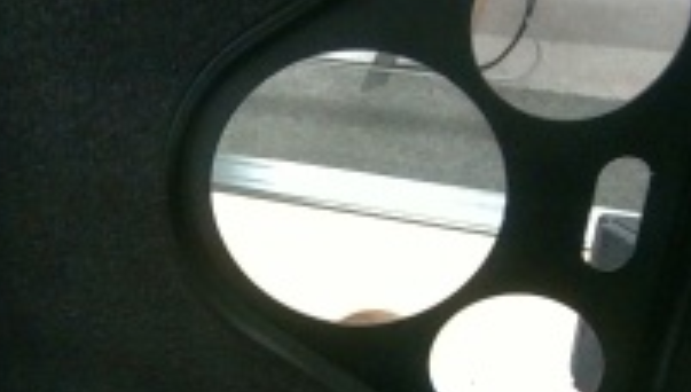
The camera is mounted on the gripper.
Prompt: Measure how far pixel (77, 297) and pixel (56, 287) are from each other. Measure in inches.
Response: 0.1 inches

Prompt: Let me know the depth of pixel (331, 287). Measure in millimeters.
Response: 387 millimeters

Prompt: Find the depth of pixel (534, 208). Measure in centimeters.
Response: 7.1 centimeters

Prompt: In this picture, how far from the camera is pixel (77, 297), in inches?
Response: 2.9 inches

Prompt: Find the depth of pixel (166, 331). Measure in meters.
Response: 0.073 meters

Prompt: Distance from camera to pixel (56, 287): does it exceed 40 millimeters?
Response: Yes

